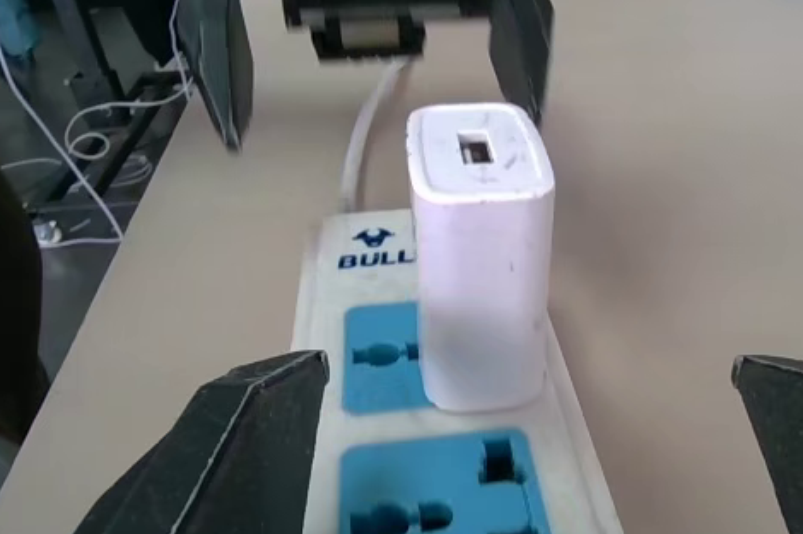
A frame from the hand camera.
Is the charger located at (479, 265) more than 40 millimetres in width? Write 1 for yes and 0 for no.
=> 0
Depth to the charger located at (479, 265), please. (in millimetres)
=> Around 121 millimetres.
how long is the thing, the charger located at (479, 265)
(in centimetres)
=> I'd say 6.3 centimetres.
